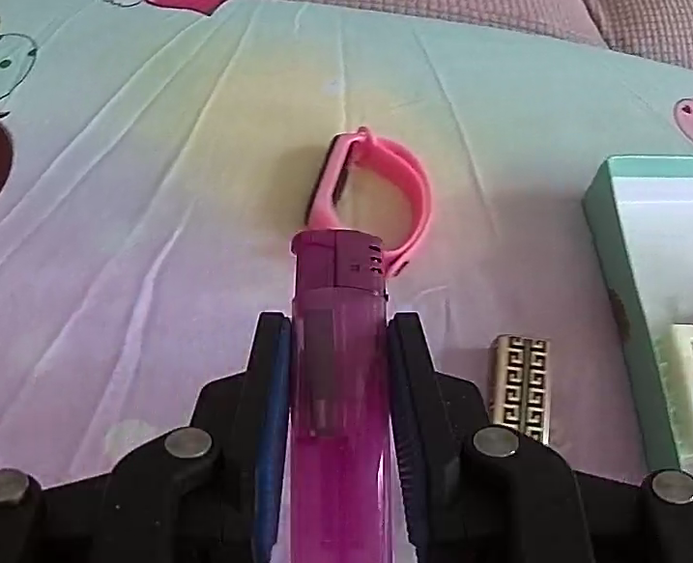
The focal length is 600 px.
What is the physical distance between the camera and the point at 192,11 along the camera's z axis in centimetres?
31.4

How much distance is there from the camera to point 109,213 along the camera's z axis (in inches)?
9.27

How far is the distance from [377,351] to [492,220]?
156mm

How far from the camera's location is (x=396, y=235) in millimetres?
248

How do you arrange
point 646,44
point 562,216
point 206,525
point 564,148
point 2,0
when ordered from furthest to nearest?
point 646,44
point 2,0
point 564,148
point 562,216
point 206,525

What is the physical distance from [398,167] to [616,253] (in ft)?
0.33

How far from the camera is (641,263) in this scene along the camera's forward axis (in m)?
0.25

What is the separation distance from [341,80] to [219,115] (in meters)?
0.07

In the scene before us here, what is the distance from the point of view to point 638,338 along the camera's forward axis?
8.33 inches

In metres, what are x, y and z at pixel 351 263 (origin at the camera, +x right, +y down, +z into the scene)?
(0.001, -0.004, 0.125)

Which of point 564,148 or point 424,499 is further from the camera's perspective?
point 564,148

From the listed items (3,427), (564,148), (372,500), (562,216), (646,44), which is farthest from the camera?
(646,44)

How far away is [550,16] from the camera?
15.28 inches

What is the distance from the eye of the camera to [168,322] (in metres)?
0.22

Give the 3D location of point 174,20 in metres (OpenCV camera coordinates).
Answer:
(-0.099, -0.146, 0.305)

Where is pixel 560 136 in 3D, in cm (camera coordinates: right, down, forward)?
(11.1, -7.2, 28.7)

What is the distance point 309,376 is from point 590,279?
0.17 metres

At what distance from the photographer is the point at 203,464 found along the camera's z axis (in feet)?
0.25

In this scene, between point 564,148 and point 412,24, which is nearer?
point 564,148

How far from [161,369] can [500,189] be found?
0.17m

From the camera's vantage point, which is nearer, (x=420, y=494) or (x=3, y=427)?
(x=420, y=494)

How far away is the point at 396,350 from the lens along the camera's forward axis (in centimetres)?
10.8

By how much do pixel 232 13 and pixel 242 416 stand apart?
294 mm
